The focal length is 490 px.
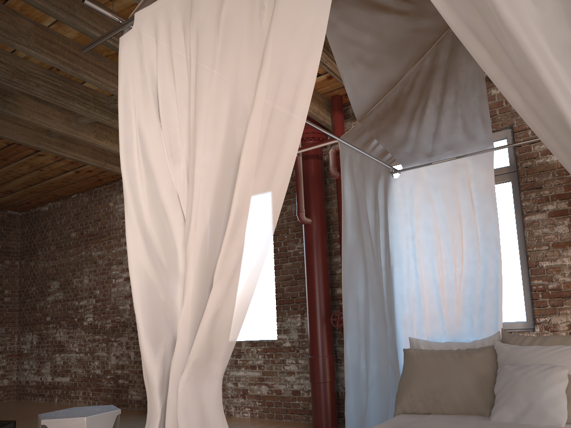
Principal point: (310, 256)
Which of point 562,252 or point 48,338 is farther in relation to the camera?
point 48,338

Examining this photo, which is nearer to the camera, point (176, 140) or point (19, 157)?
point (176, 140)

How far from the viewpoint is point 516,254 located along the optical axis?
4.30 meters

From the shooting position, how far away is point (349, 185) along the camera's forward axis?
2924mm

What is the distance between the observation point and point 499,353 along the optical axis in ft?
9.35

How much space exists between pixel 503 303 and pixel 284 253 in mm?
2417

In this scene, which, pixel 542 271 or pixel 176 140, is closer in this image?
pixel 176 140

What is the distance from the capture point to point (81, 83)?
4.75m

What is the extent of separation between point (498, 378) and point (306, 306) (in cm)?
262

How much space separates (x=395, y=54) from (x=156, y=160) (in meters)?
1.60

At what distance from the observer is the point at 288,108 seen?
127 cm

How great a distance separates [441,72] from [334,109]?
2459mm

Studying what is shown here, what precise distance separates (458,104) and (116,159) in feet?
15.9

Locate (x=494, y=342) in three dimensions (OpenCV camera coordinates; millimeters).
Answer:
(1092, 508, 2908)

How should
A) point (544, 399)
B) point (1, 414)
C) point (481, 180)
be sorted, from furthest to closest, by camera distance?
point (1, 414), point (481, 180), point (544, 399)

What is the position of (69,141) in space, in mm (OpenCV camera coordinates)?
(-2869, -1366, 5853)

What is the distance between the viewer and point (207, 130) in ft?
4.47

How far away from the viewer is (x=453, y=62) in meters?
2.71

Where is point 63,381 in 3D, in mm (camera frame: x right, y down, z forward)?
(-3938, 2000, 7868)

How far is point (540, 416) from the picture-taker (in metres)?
2.39

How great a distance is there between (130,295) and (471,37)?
6814 mm

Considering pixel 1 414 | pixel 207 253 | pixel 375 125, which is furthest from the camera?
pixel 1 414

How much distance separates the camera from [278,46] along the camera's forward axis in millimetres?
1238
